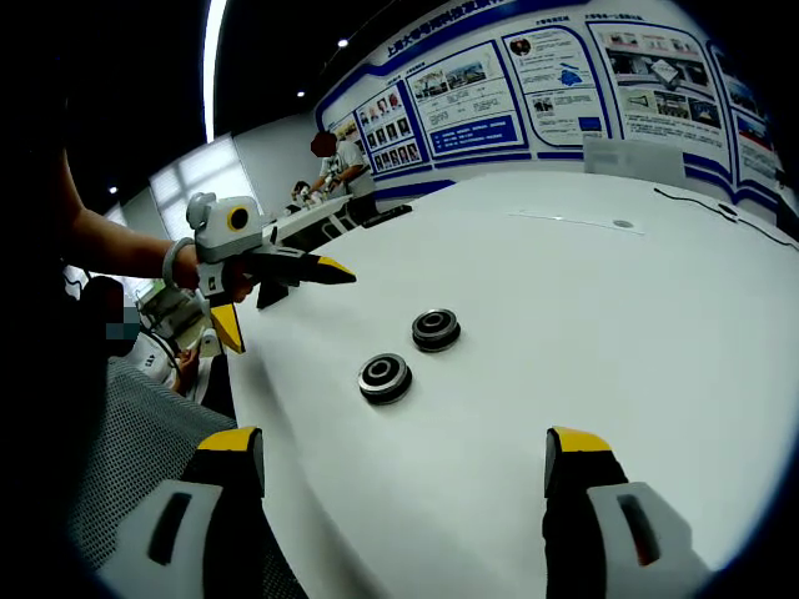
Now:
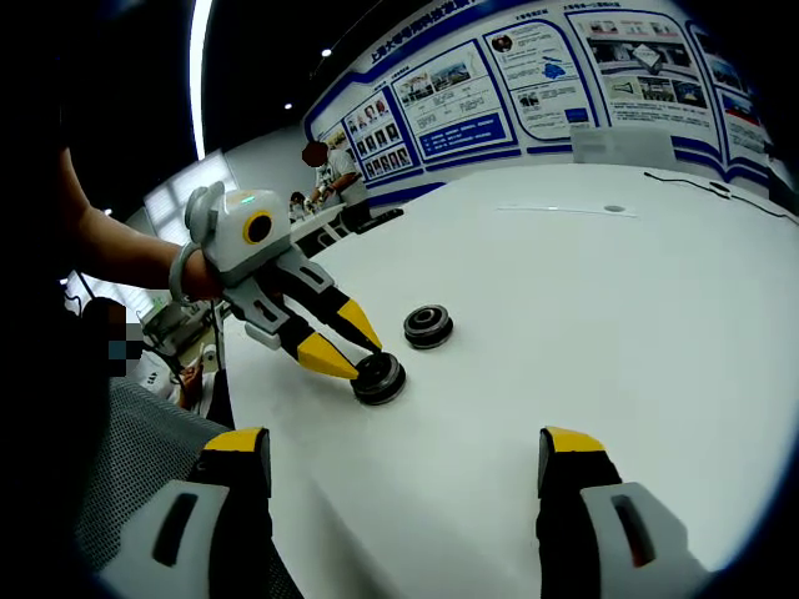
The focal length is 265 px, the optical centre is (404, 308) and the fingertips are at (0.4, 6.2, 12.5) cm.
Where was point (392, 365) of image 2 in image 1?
[400, 366]
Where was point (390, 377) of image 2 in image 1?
[398, 379]
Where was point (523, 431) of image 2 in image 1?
[527, 434]
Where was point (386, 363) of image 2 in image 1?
[393, 365]
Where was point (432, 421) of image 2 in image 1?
[438, 423]
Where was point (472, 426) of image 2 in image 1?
[477, 429]
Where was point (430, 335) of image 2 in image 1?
[438, 339]
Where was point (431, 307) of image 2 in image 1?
[439, 312]
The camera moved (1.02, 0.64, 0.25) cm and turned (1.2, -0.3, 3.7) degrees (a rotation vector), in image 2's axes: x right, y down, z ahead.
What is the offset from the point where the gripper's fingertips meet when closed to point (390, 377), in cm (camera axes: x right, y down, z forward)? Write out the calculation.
In image 1: (398, 379)
Lens distortion: small
Without the rotation = (398, 379) rotated by (-1.2, 0.3, -3.7) degrees = (404, 385)
Disparity in x = 404 - 390 = 14 px
Pixels from centre = 404 - 404 = 0 px
Depth = (focal length * move right - pixels from centre * move ahead) / disparity = (265 * 1.02 - 0 * 0.25) / 14 = (270.3 - 0) / 14 = 270.3 / 14 = 19.3 cm
Right of the camera = (x - centre x) * depth / focal length = (390 - 404) * 19.3 / 265 = -1.0 cm
Down from the camera = (y - centre y) * depth / focal length = (377 - 308) * 19.3 / 265 = 5.0 cm
From the fingertips = (right, down, depth) - fingertips = (-1.0, 5.0, 19.3) - (0.4, 6.2, 12.5) = (-1.4, -1.2, 6.8) cm
If I closed now, would that point be between the fingertips? no
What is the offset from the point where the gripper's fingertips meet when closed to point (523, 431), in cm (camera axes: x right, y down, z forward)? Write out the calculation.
In image 1: (527, 434)
Lens distortion: too large to triangulate
Depth ≈ 13.2 cm
Right of the camera ≈ 7.0 cm
Down from the camera ≈ 7.2 cm
From the fingertips = (right, down, depth) - fingertips = (7.0, 7.2, 13.2) - (0.4, 6.2, 12.5) = (6.6, 1.0, 0.7) cm
If I closed now, would that point be between the fingertips? no
